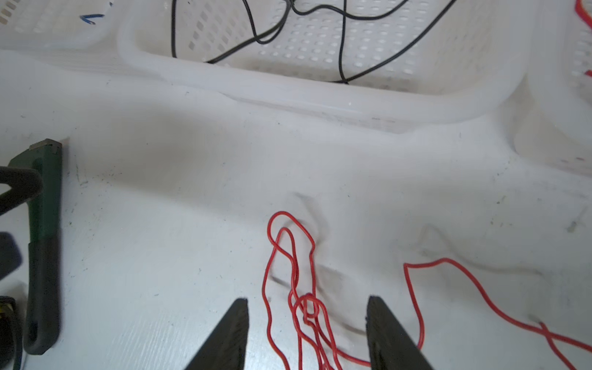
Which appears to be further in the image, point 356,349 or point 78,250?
point 78,250

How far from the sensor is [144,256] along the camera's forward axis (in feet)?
0.854

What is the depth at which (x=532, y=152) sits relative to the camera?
0.170 meters

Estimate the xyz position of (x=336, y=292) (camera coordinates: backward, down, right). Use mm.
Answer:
(-202, 80, 33)

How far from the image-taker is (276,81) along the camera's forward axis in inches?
5.46

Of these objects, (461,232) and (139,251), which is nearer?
(461,232)

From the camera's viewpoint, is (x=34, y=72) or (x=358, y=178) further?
(x=34, y=72)

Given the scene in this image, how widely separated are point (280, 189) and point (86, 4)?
1.340ft

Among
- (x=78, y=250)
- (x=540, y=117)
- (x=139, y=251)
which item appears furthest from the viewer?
(x=78, y=250)

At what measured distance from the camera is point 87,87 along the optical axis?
0.352 meters

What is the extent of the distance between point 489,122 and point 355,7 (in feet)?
0.567

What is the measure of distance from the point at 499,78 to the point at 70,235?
40.7 centimetres

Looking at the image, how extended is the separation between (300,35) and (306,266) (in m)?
0.226

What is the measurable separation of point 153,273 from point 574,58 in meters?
0.413

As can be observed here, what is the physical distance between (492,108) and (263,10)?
0.272m

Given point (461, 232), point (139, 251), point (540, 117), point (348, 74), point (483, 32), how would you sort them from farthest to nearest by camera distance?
point (139, 251) → point (348, 74) → point (461, 232) → point (483, 32) → point (540, 117)

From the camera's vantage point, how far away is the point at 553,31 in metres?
0.102

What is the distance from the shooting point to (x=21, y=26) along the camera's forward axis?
1.046 feet

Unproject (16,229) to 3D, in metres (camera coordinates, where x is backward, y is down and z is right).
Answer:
(-0.319, 0.049, -0.338)

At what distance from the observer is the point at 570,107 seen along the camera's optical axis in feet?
0.310

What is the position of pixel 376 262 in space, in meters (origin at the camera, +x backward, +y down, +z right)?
(-0.198, 0.058, 0.066)

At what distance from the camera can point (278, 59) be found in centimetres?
26.5

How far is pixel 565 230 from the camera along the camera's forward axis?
168 mm
